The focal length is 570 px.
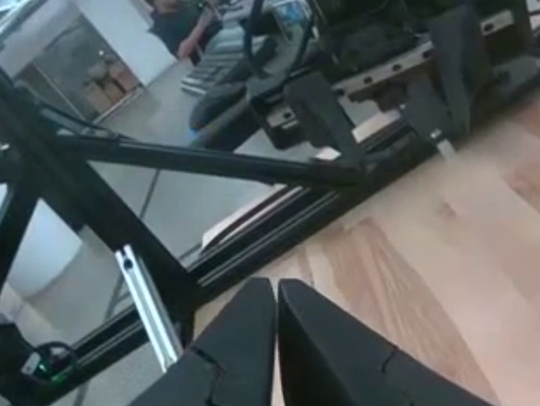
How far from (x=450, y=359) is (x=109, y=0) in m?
4.572

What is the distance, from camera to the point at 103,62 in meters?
4.487

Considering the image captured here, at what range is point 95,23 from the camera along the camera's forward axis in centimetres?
440.2

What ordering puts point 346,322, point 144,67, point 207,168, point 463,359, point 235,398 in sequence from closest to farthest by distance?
point 235,398
point 346,322
point 463,359
point 207,168
point 144,67

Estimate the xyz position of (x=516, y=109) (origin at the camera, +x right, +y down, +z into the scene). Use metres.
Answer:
(0.220, -0.084, 0.529)

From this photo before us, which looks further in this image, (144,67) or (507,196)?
(144,67)

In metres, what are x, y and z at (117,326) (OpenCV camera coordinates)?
(-0.181, 0.146, 0.658)

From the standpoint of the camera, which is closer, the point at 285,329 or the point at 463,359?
the point at 285,329

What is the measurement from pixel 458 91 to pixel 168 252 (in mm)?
345

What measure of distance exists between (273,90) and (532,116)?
251 millimetres

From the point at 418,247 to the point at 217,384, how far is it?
1.367 feet

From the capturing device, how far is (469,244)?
42.8 centimetres

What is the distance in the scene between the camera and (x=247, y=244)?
62.2cm

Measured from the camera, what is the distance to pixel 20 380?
64.6 cm

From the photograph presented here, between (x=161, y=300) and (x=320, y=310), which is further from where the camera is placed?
(x=161, y=300)

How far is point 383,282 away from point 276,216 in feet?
0.632

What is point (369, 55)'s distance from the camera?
1.242ft

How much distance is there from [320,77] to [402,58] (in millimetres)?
55

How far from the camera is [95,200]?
555 millimetres

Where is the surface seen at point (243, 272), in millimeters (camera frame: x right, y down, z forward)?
(-29, 73, 601)

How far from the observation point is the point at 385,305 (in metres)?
0.431

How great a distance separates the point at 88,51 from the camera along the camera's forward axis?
4.445 meters

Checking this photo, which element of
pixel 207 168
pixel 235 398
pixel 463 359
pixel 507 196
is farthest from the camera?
pixel 207 168
